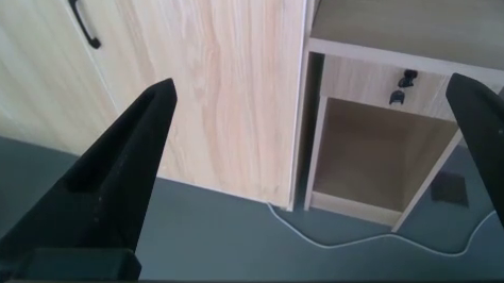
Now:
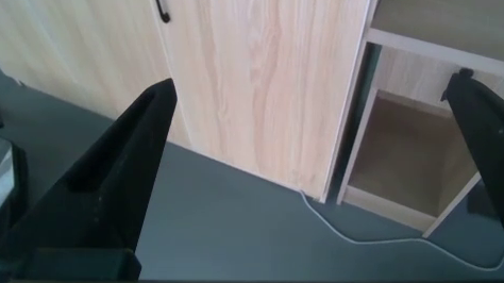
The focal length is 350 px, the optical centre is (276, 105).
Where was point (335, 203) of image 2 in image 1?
[303, 210]
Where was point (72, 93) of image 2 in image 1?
[9, 128]
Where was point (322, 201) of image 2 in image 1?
[290, 209]
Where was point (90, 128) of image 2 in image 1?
[38, 163]
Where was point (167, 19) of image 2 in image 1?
[97, 45]
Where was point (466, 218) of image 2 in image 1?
[431, 207]
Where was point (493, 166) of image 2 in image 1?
on the gripper
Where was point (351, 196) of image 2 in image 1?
[318, 201]
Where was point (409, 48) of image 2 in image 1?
[352, 55]
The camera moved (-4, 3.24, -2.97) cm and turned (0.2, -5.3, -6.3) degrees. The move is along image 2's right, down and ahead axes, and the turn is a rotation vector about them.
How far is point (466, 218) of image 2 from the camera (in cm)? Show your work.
Same point in image 1: (431, 207)
Lens distortion: small
Corrected for the turn = (431, 207) rotated by (-0.2, 5.3, 6.3) degrees = (459, 232)
Shift in y = 232 - 218 = 14 px
Pixels from centre = 232 - 105 = 127 px
Depth = (focal length · move down - pixels from centre · move ahead) / shift = (350 · 3.24 - 127 · (-2.97)) / 14 = (1134 - (-377.19)) / 14 = 1511.19 / 14 = 107.9 cm
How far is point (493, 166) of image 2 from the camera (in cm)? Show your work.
Same point in image 1: it moves with the camera, so can't triangulate
Estimated depth ≈ 10.2 cm
